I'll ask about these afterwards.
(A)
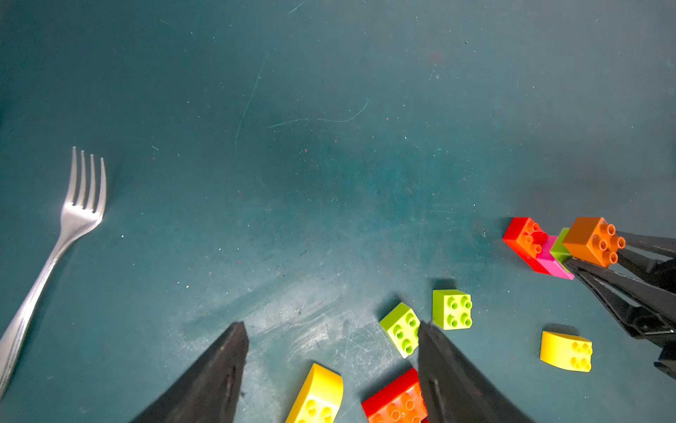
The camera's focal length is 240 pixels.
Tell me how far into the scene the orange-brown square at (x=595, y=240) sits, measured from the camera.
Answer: From the look of it, the orange-brown square at (x=595, y=240) is 209 millimeters from the camera.
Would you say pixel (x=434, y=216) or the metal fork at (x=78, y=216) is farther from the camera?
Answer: Between the metal fork at (x=78, y=216) and pixel (x=434, y=216), the one that lies farther from the camera is pixel (x=434, y=216).
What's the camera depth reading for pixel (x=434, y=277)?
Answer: Pixel (x=434, y=277) sits 252 millimeters from the camera.
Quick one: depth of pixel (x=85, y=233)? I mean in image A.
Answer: Relative to the camera, pixel (x=85, y=233) sits at a depth of 186 millimeters.
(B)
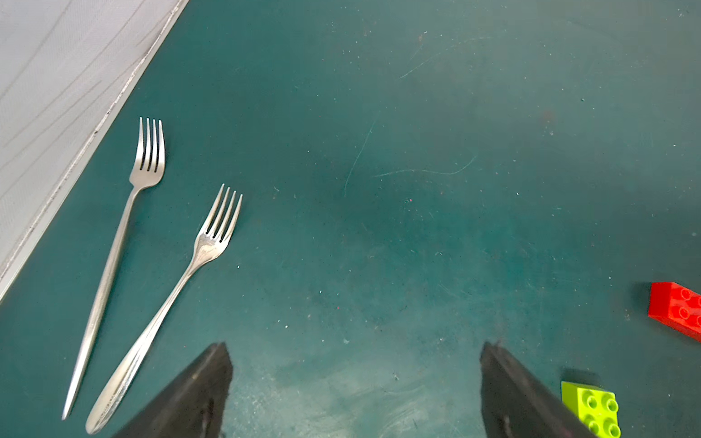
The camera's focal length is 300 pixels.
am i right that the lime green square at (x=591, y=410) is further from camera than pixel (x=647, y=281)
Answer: no
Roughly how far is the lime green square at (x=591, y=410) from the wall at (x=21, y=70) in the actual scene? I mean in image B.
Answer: Measured in 3D, the distance from the lime green square at (x=591, y=410) to the wall at (x=21, y=70) is 527 millimeters.
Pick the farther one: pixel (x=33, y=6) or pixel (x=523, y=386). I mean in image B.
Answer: Of pixel (x=33, y=6) and pixel (x=523, y=386), the one sitting further away is pixel (x=33, y=6).
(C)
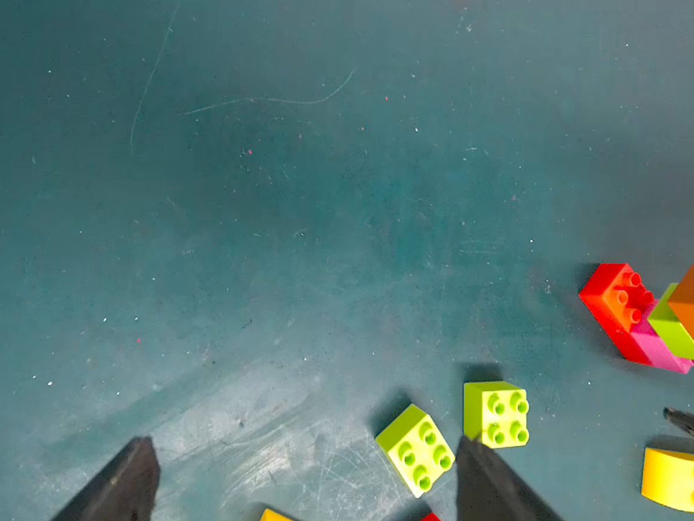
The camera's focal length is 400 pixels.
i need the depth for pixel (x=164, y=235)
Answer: Pixel (x=164, y=235) has a depth from the camera of 207 millimeters.
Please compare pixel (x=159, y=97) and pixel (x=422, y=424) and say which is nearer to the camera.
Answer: Depth-wise, of pixel (x=159, y=97) and pixel (x=422, y=424), the nearer is pixel (x=159, y=97).
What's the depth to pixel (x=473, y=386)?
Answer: Pixel (x=473, y=386) appears at a camera distance of 260 millimeters.
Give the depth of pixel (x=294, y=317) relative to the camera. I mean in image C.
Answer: Relative to the camera, pixel (x=294, y=317) sits at a depth of 230 millimeters.
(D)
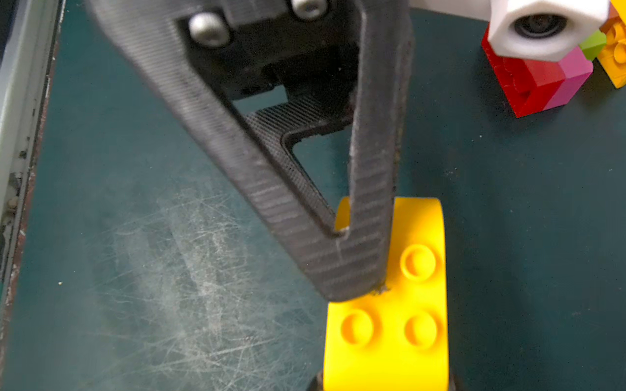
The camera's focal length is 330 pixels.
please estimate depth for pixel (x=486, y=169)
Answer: The estimated depth of pixel (x=486, y=169) from the camera is 202 millimeters.
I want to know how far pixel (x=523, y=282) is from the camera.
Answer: Seen from the camera, pixel (x=523, y=282) lies at a depth of 174 millimeters.
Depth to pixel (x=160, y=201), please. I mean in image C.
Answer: The estimated depth of pixel (x=160, y=201) from the camera is 206 millimeters.
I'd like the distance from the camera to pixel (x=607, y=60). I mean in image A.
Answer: Measured from the camera, pixel (x=607, y=60) is 326 millimeters away.
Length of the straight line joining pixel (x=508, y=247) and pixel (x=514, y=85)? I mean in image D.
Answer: As the crow flies, pixel (x=508, y=247) to pixel (x=514, y=85) is 105 millimeters.
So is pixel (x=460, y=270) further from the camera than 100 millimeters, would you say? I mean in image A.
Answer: yes
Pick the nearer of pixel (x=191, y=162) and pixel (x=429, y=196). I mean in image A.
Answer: Of pixel (x=191, y=162) and pixel (x=429, y=196), the lower depth value goes to pixel (x=191, y=162).
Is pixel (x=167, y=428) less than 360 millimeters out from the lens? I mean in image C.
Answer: yes
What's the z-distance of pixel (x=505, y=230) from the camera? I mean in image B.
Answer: The camera depth at pixel (x=505, y=230) is 288 millimeters.
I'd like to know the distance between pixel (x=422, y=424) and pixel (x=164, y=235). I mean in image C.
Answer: Pixel (x=422, y=424) and pixel (x=164, y=235) sit about 177 millimeters from each other.
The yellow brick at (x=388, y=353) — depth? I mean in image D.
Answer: In camera coordinates, the yellow brick at (x=388, y=353) has a depth of 83 millimeters.
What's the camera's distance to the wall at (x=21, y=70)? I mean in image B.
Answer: The distance between the lens and the wall at (x=21, y=70) is 249 millimeters.
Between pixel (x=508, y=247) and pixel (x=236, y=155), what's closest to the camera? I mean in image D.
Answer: Pixel (x=508, y=247) and pixel (x=236, y=155) differ in depth, and the closer of them is pixel (x=236, y=155).
